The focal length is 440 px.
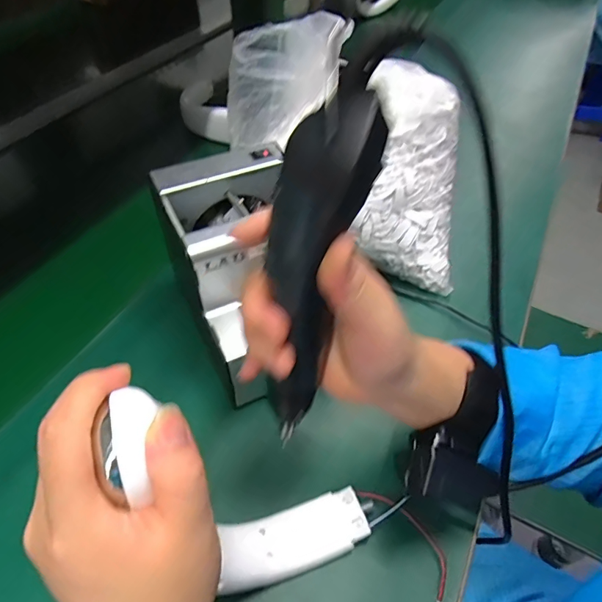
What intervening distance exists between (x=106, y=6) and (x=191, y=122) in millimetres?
786

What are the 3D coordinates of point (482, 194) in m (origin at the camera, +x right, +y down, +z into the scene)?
(0.304, -0.178, 0.734)

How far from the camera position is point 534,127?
2.804ft

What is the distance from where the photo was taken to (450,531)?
1.121 feet

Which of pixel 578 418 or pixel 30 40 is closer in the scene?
pixel 578 418

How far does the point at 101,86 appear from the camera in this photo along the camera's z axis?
1.365 meters

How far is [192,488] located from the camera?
172 millimetres

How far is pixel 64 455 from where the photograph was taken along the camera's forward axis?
0.167 metres

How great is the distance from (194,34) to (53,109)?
50.2 centimetres

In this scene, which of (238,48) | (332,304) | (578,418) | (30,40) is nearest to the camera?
(332,304)

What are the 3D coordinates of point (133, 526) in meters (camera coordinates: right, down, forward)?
(-0.067, 0.090, 0.175)

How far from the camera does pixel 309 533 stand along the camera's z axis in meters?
0.321

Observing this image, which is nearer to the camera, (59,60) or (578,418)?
(578,418)

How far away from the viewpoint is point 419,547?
1.079 feet

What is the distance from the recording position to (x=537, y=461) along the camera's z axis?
294mm

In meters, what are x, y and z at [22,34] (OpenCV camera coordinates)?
(-0.748, -0.714, 1.176)

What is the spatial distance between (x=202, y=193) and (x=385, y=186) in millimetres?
196

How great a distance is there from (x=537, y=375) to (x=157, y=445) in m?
0.243

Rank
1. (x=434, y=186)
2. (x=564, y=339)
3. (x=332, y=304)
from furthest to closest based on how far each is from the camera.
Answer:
(x=564, y=339)
(x=434, y=186)
(x=332, y=304)

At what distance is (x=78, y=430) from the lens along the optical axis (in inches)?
6.81

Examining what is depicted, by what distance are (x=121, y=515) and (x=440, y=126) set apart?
0.485 meters

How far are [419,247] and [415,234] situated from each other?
15mm

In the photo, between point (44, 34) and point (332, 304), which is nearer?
point (332, 304)
